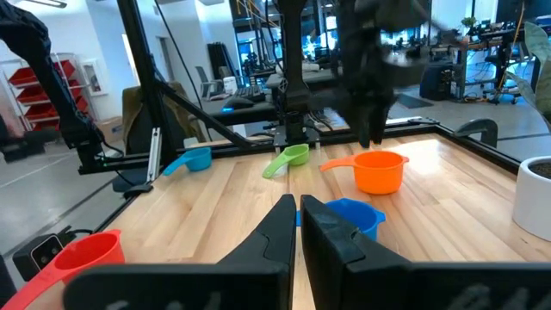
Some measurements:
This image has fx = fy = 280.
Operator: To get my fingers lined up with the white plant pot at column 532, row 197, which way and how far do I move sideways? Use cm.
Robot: 29.7 cm right
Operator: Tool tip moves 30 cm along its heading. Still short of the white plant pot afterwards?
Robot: no
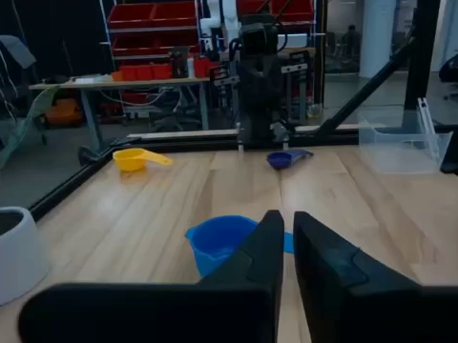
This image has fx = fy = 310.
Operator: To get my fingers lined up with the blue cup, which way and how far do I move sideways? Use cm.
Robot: 6.9 cm left
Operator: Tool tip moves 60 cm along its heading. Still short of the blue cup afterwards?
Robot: no
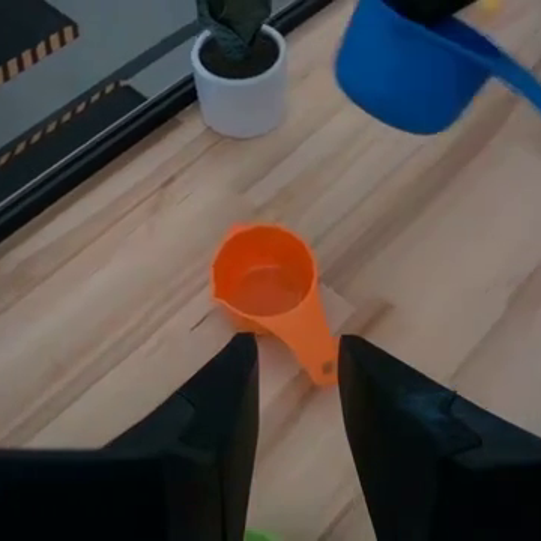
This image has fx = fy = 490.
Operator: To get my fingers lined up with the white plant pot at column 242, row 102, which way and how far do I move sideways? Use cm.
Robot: 2.9 cm left
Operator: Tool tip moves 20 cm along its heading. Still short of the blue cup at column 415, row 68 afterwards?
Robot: no
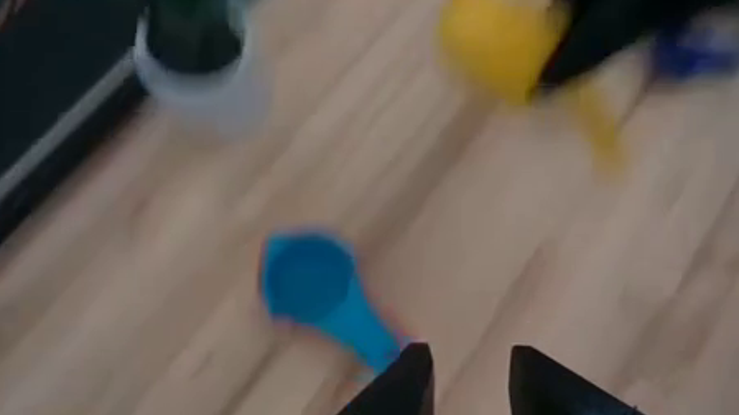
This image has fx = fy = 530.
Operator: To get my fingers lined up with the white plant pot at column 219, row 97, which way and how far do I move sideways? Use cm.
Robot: 18.8 cm left
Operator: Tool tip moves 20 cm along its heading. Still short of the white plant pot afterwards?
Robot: yes
